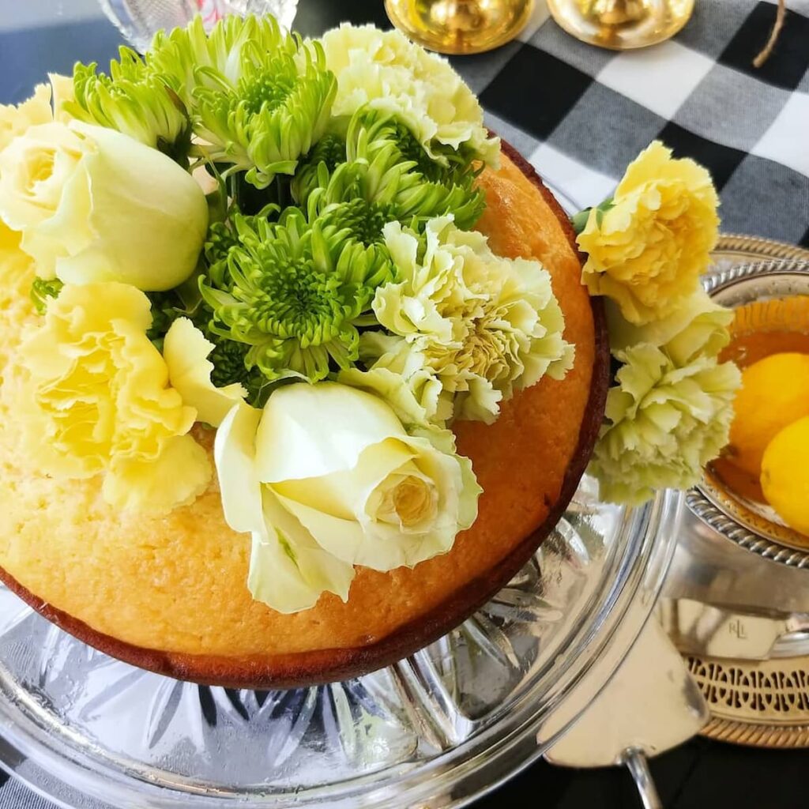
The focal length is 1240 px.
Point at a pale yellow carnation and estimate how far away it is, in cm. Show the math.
Position in the image: (107, 401)
Endpoints: (55, 299), (163, 509)
Apparent size = sqrt((163 - 55)^2 + (509 - 299)^2) = 236 px
Actual size: about 7.1 cm
Distance from the camera = focal length * actual size / apparent size = 1240 * 7.1 / 236 = 37.3 cm
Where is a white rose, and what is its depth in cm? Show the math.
Position in the image: (336, 491)
Endpoints: (220, 483), (475, 498)
Apparent size = sqrt((475 - 220)^2 + (498 - 483)^2) = 255 px
Actual size: about 7.4 cm
Distance from the camera = focal length * actual size / apparent size = 1240 * 7.4 / 255 = 36.0 cm
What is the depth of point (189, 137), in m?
0.408
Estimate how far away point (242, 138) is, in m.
0.383
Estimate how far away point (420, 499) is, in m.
0.348
